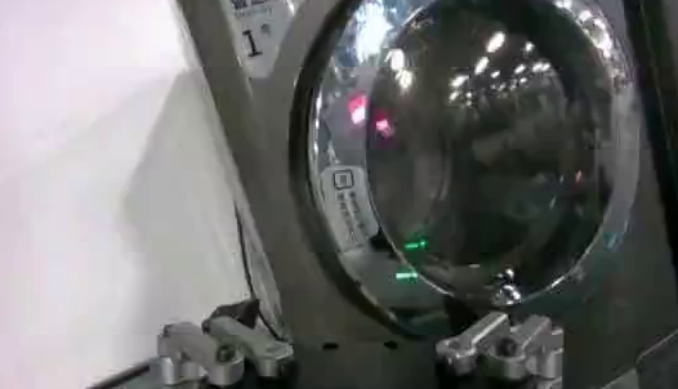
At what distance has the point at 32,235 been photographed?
1.079 m

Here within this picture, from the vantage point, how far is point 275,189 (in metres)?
0.546

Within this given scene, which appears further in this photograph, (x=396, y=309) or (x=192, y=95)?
(x=192, y=95)

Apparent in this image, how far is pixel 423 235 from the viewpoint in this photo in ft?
1.949

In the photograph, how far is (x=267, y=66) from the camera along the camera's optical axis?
1.707 ft

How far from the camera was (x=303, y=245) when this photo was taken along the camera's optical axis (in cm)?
56.4

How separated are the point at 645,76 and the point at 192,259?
1171 millimetres

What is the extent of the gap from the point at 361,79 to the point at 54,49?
3.205ft

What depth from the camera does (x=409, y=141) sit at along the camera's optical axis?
22.97 inches

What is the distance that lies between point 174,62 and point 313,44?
0.807 m

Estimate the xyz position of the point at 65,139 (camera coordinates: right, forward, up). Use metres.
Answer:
(-0.722, 1.104, 0.144)

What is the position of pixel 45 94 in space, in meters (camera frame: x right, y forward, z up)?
(-0.761, 1.087, 0.259)

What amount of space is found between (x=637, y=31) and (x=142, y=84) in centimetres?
117.2

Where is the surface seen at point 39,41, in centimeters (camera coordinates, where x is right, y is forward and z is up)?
(-77.2, 108.1, 39.3)

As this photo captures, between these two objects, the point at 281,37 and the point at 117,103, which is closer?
the point at 281,37

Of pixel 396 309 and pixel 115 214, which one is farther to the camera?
pixel 115 214

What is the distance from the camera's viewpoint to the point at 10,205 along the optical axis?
106.4 centimetres

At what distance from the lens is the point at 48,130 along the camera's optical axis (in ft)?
3.576

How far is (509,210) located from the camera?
0.601 metres

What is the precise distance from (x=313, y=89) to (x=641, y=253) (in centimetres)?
61.6

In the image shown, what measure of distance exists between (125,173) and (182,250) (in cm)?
26.2
